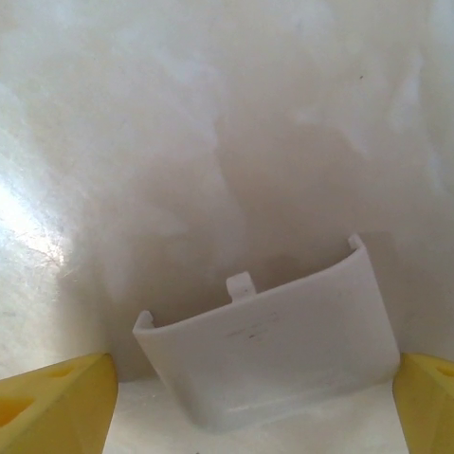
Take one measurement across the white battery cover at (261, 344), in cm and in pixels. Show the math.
True size ≈ 5.5 cm
Endpoints: (161, 379), (383, 303)
Size in pixels = √((383 − 161)² + (379 − 303)²) = 235 px
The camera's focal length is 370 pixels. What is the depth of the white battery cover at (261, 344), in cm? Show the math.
Depth = focal length × true size ÷ size in pixels = 370 × 5.5 ÷ 235 = 8.7 cm
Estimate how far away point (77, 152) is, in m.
0.077
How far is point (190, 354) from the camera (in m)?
0.082
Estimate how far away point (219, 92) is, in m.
0.074
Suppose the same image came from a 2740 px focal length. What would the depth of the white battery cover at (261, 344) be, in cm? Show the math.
Depth = focal length × true size ÷ size in pixels = 2740 × 5.5 ÷ 235 = 64.1 cm
